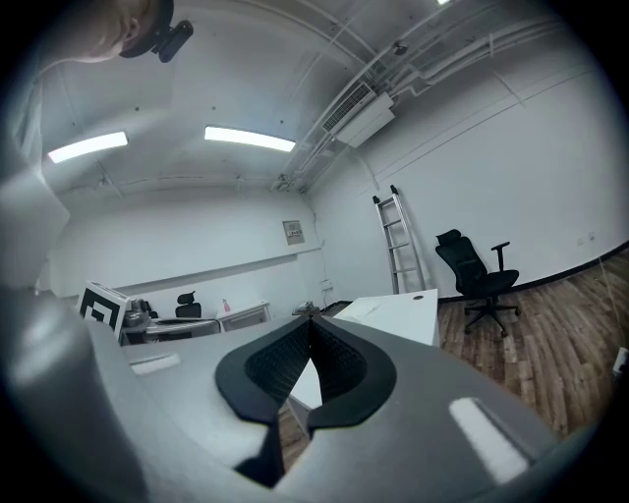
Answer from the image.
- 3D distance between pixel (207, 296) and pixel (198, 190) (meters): 1.76
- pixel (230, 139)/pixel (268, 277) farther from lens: pixel (268, 277)
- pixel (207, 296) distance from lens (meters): 1.85
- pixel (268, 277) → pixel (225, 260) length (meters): 0.77
